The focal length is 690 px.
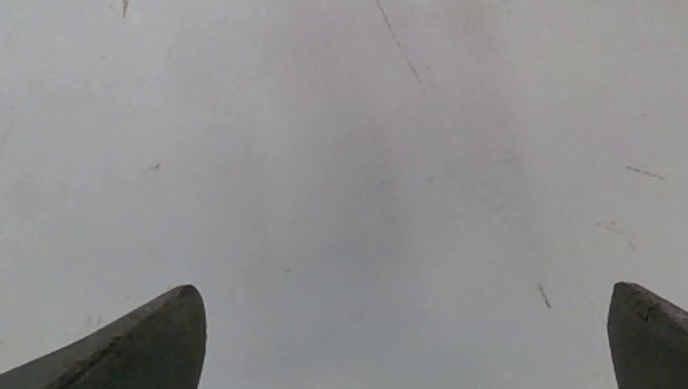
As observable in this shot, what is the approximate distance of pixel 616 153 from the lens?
0.28 meters

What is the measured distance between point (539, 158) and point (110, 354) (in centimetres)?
21.2

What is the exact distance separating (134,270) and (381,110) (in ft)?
0.41

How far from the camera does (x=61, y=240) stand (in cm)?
30.6

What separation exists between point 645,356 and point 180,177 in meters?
0.23

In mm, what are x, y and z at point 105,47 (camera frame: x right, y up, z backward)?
(-115, 71, -350)

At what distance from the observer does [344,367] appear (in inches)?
10.20

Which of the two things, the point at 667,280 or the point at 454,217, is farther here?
the point at 454,217

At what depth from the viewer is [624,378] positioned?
5.30 inches

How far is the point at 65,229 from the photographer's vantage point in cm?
30.9

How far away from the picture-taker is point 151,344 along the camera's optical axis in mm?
122

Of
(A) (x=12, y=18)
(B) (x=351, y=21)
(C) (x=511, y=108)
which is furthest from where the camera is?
(A) (x=12, y=18)

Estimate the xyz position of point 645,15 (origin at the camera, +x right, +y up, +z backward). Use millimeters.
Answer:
(136, 81, -302)

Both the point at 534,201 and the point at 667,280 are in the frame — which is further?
the point at 534,201

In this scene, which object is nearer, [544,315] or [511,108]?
[544,315]

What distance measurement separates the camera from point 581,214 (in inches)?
10.53

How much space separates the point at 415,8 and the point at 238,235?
13.4cm

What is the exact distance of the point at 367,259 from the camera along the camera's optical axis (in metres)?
0.28

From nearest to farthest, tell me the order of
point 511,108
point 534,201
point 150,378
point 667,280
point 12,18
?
point 150,378 → point 667,280 → point 534,201 → point 511,108 → point 12,18

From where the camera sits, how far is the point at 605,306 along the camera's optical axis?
9.84 inches

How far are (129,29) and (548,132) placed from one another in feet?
0.69

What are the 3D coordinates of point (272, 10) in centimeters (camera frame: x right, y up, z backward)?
(-3.3, 8.9, -34.2)
